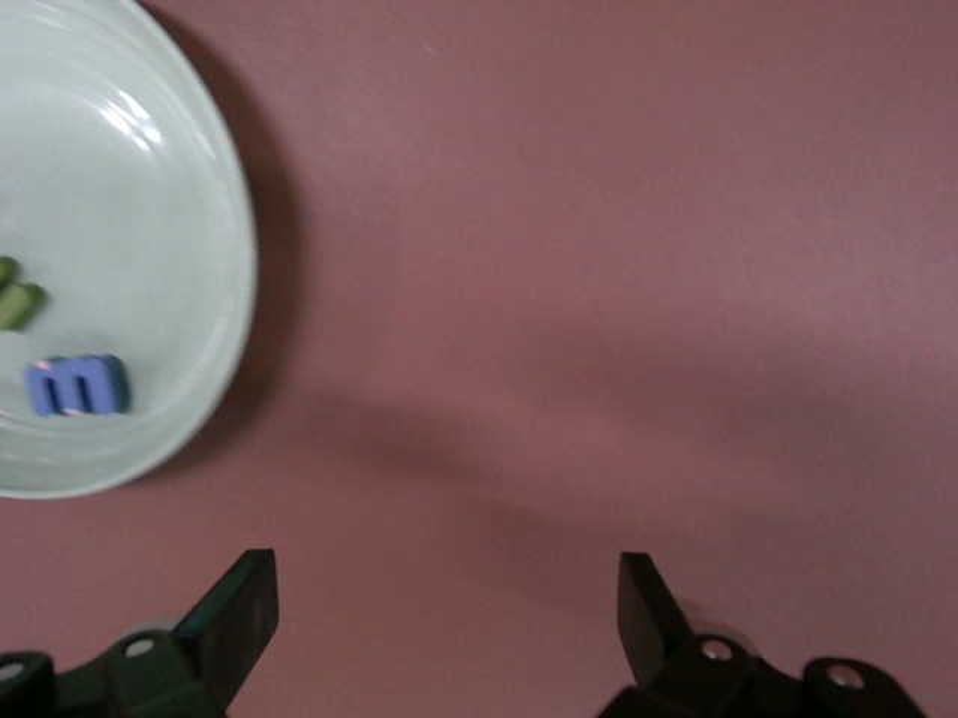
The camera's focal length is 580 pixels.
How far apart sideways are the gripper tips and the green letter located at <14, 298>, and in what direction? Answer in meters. left by 0.172
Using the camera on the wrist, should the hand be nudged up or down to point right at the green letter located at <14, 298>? up
